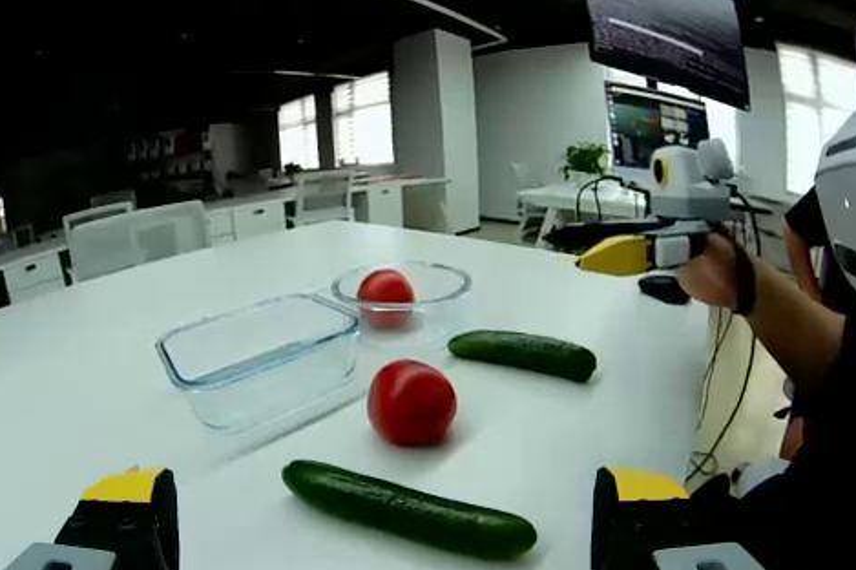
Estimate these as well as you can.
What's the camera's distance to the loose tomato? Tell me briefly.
26.6 centimetres from the camera.
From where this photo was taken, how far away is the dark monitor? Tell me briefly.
The camera is 55.6 centimetres from the dark monitor.
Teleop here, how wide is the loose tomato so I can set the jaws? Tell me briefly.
Something like 6.7 centimetres.
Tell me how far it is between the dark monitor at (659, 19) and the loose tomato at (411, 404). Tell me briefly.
Close to 98.1 centimetres.
